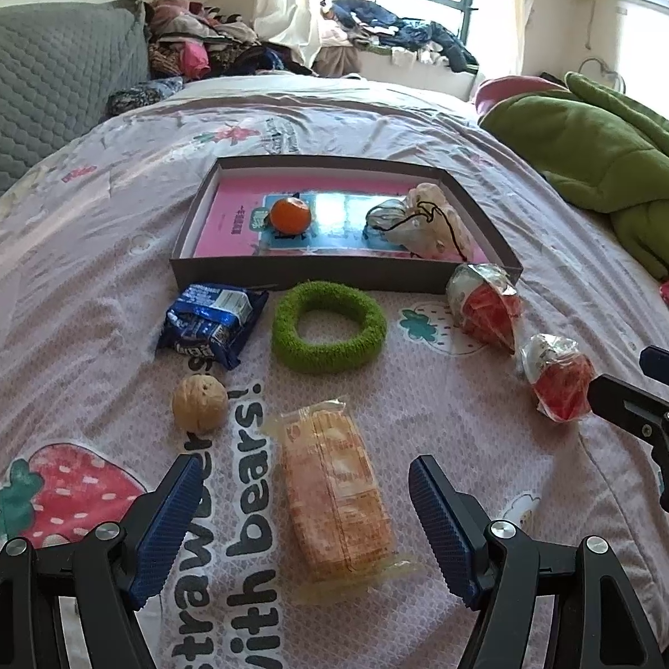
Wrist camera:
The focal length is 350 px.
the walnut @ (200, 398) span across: 3 cm
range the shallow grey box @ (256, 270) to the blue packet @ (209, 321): 6 cm
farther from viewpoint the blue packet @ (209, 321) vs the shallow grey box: the shallow grey box
